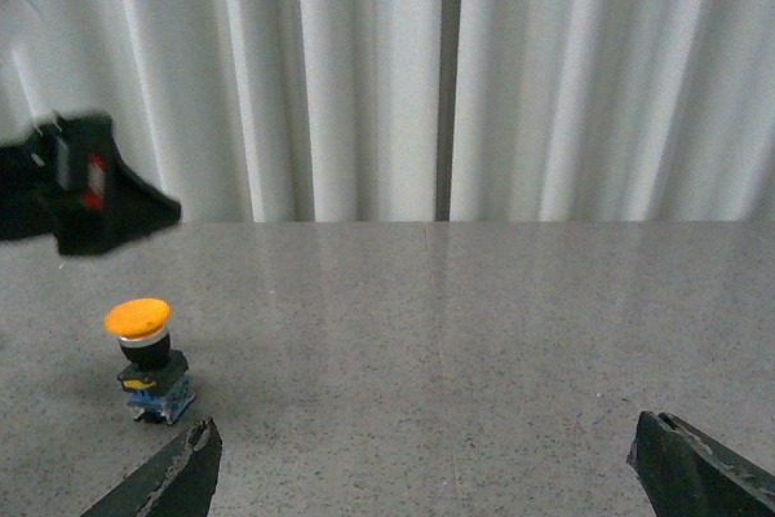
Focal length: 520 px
In image terms, is the yellow cap left of the end effector? Yes or no?
Yes

Estimate depth: the yellow cap. Tell me briefly.
I'd estimate 31.0 centimeters.

